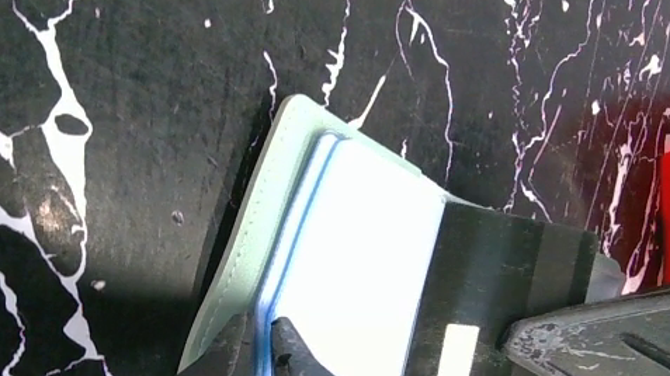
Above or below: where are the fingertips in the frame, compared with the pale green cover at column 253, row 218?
below
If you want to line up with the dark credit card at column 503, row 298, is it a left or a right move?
right
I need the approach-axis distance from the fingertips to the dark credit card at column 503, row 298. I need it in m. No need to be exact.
0.03 m
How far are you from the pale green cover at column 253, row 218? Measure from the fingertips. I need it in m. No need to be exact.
0.03 m
